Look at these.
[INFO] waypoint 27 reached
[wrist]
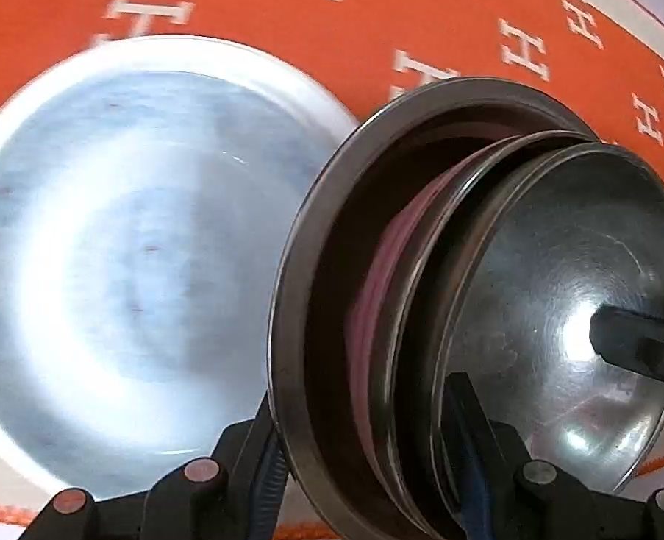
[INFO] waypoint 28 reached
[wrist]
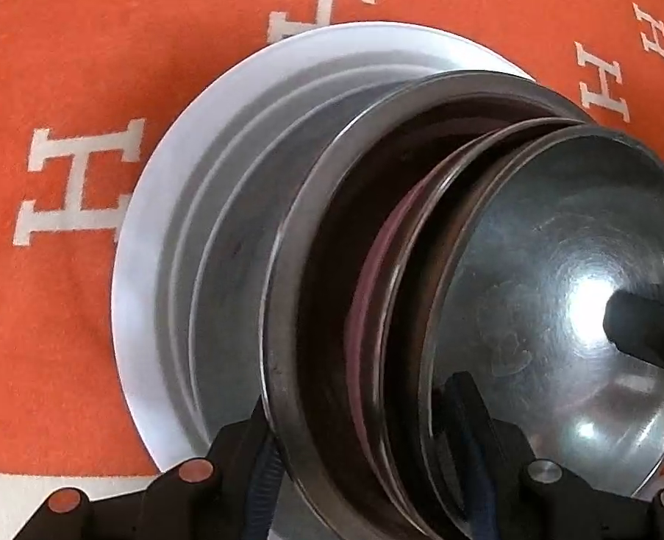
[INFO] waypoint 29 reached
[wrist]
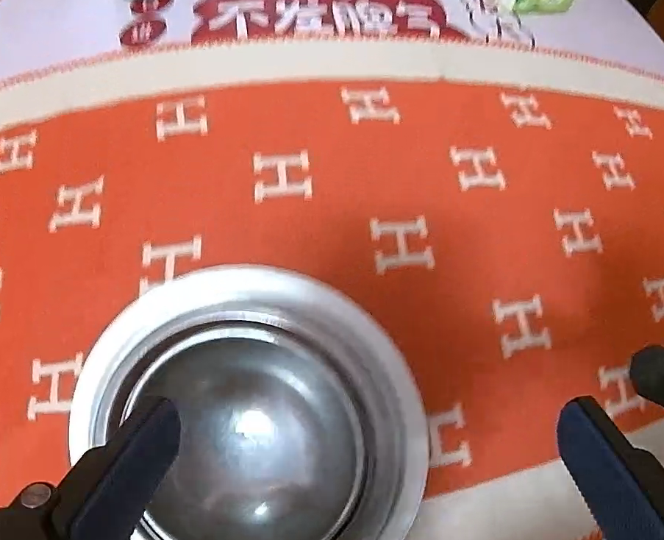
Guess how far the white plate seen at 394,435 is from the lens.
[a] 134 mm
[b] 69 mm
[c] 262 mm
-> c
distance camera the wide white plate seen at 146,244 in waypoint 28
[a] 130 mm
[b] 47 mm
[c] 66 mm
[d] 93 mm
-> a
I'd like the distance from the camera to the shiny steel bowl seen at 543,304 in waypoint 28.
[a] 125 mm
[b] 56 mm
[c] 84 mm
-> a
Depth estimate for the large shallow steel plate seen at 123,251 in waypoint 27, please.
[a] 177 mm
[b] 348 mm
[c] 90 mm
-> a
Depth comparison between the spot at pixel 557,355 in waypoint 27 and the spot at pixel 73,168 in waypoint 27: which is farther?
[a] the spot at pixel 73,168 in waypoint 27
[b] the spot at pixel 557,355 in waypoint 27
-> a
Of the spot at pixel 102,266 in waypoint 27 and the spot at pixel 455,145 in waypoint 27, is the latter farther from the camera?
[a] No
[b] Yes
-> a
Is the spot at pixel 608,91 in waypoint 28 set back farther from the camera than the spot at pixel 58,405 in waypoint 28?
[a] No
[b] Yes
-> b
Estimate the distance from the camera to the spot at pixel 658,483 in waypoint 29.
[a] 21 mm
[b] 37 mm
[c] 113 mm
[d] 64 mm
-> d
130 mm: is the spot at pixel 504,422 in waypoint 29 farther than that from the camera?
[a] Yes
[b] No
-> a
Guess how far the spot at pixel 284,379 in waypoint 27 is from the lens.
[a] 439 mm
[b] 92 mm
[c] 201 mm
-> b
